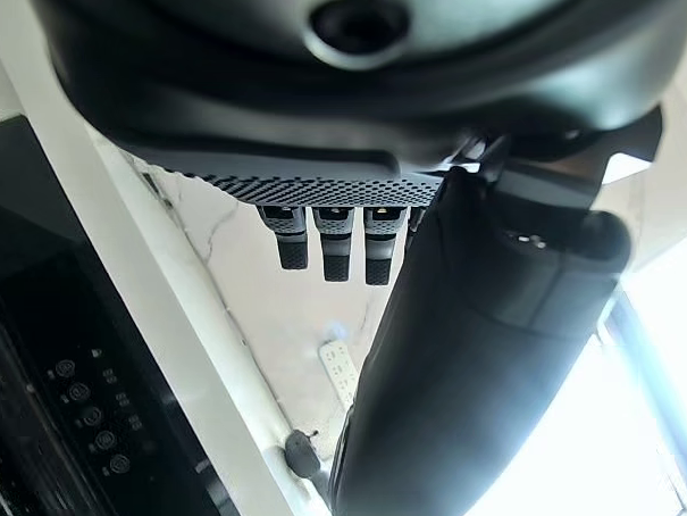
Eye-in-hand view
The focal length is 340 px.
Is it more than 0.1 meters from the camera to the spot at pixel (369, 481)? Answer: no
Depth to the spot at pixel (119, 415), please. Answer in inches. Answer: about 12.9 inches
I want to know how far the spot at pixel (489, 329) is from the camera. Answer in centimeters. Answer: about 5.9 centimeters
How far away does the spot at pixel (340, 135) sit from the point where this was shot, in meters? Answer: about 0.055 meters
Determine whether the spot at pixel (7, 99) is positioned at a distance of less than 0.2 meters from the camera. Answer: no
